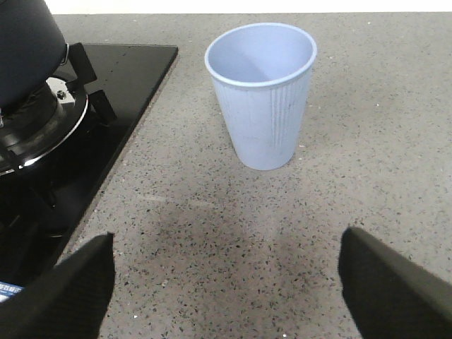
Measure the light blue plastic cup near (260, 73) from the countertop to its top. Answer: About 11 cm
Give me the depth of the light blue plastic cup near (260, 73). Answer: About 31 cm
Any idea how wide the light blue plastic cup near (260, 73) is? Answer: About 7 cm
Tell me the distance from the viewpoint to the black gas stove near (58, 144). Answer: About 36 cm
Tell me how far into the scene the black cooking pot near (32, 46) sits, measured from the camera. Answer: About 31 cm
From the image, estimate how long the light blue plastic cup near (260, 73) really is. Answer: About 12 cm
